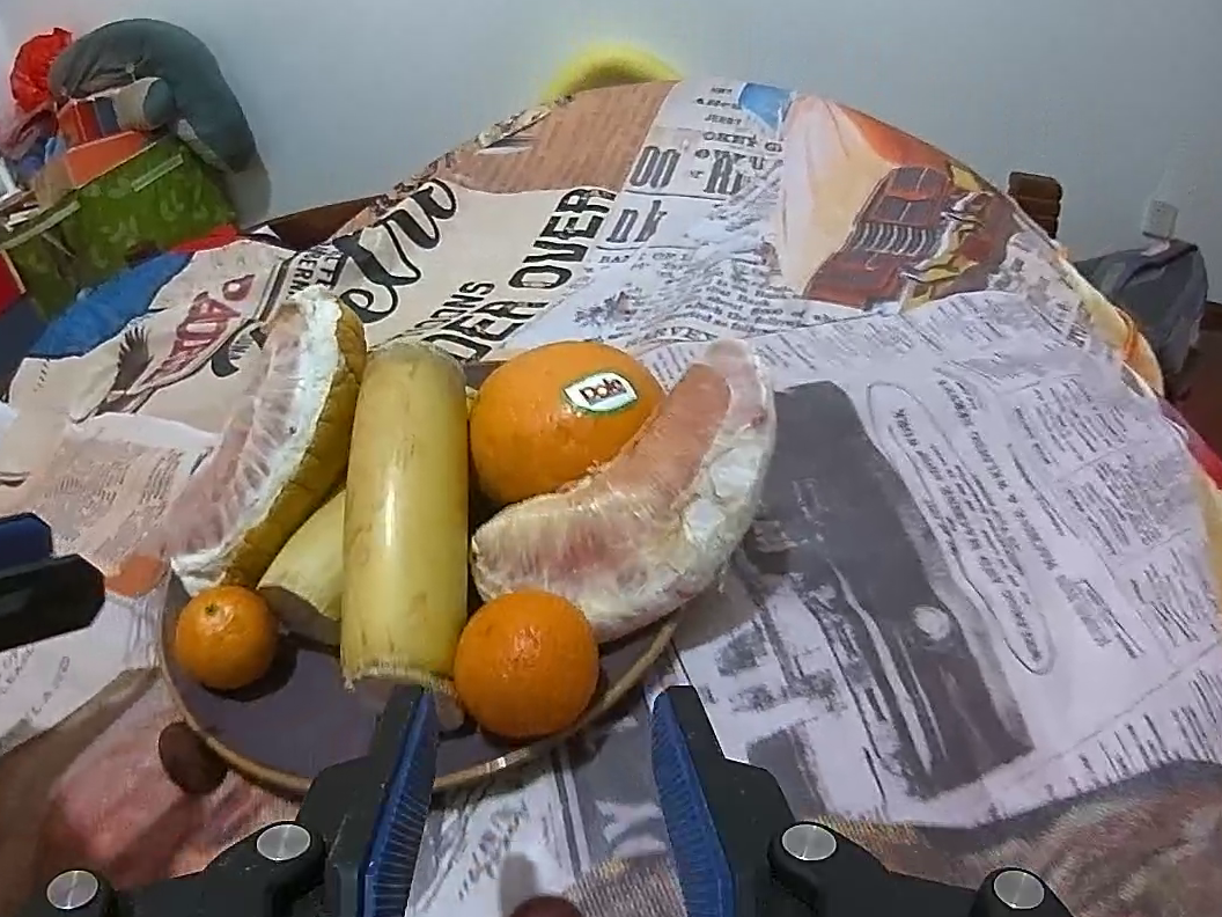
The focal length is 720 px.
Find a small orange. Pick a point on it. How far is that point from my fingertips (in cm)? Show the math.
Where the fingertips would meet: pixel (544, 733), depth ≈ 12.9 cm
Small orange: pixel (523, 653), depth ≈ 16.6 cm
Ahead = object depth - fingertip depth = 16.6 - 12.9 = 3.7 cm
Right of the fingertips ≈ -0.5 cm
Down from the fingertips ≈ -0.9 cm
Straight-line distance = √(ahead² + right² + down²) = √(3.7² + (-0.5)² + (-0.9)²) = 3.8 cm
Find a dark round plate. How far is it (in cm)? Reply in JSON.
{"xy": [292, 726], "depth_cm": 20.2}
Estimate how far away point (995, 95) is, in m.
1.01
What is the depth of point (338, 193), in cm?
154.7
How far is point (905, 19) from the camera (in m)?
0.96
